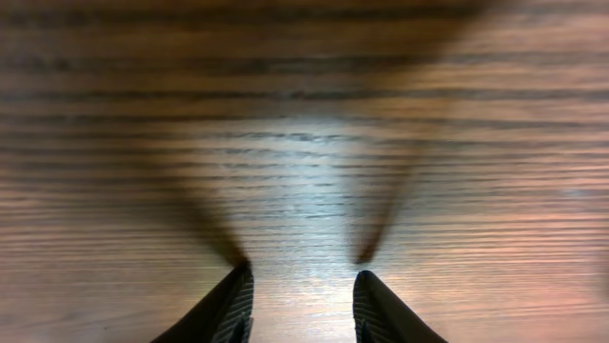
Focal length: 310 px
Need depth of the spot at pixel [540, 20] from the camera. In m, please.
around 0.033 meters

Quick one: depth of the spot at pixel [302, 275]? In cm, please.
around 9.9 centimeters

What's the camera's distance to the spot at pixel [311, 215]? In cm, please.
around 6.7 centimeters

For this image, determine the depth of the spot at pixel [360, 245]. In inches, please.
around 3.2 inches

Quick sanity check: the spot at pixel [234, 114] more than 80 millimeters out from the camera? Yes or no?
no

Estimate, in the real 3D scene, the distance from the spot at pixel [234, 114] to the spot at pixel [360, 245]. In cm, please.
around 5.1 centimeters

